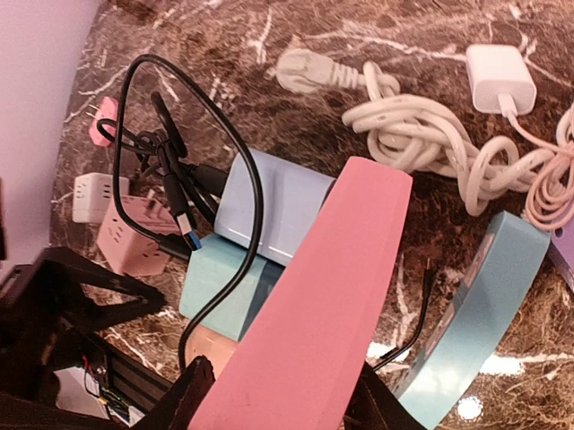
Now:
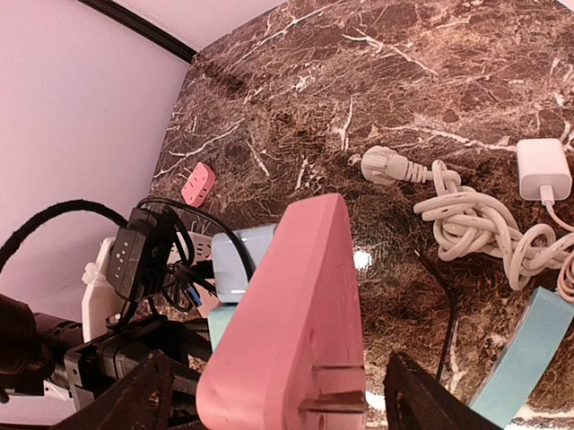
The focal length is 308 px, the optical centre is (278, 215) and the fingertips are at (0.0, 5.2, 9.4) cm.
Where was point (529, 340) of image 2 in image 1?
[494, 275]
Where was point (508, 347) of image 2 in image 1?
[471, 284]
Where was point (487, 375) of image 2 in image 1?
[443, 317]
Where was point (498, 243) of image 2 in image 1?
[449, 159]
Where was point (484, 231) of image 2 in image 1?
[432, 144]
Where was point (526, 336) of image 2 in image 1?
[491, 270]
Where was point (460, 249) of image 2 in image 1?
[402, 166]
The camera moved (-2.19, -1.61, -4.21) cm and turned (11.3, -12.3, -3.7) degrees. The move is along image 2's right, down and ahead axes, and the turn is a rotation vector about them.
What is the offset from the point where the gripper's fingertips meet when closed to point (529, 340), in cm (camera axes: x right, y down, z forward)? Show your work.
Same point in image 1: (494, 275)
Lens distortion: too large to triangulate
Depth by eye ~ 13.6 cm
Right of the camera ~ 15.6 cm
Down from the camera ~ 7.8 cm
From the fingertips = (right, down, depth) - fingertips = (15.6, 7.8, 13.6) - (0.0, 5.2, 9.4) = (15.6, 2.6, 4.2) cm
Between the fingers? no
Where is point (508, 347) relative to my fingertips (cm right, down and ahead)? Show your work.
Same point in image 1: (471, 284)
Lens distortion: too large to triangulate
Depth by eye ~ 14.6 cm
Right of the camera ~ 14.7 cm
Down from the camera ~ 8.4 cm
From the fingertips = (right, down, depth) - fingertips = (14.7, 8.4, 14.6) - (0.0, 5.2, 9.4) = (14.7, 3.2, 5.2) cm
Between the fingers? no
